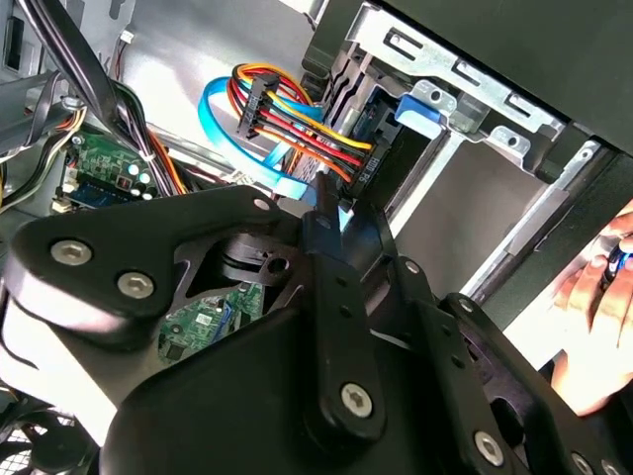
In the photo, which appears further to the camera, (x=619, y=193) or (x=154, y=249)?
(x=619, y=193)

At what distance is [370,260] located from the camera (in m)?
0.133

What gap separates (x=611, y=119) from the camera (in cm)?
12.7

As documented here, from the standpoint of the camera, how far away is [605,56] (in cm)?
11.8

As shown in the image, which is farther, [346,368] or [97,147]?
[97,147]

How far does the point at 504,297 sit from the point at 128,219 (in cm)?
14.8

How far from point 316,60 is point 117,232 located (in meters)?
0.080

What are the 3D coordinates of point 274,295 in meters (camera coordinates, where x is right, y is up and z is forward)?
(-0.012, -0.017, 0.114)

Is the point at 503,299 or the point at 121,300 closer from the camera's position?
the point at 121,300

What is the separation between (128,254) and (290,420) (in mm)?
42

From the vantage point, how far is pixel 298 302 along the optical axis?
93 mm

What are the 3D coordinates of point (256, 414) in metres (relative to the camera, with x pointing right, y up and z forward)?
(-0.010, -0.029, 0.063)

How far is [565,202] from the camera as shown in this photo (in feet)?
0.481

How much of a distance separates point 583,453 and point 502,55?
107 mm

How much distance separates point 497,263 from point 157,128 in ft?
0.828

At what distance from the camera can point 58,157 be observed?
0.290m

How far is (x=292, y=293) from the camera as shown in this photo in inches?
3.99

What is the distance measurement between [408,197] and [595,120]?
0.067 meters

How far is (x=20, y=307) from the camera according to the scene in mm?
65

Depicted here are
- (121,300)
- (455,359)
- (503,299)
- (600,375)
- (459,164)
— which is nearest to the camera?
(121,300)

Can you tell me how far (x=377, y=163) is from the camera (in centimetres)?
14.7

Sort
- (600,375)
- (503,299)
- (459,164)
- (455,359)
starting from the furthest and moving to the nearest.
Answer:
(600,375)
(459,164)
(503,299)
(455,359)

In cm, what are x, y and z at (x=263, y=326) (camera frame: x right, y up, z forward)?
(-1.1, -1.9, 8.0)
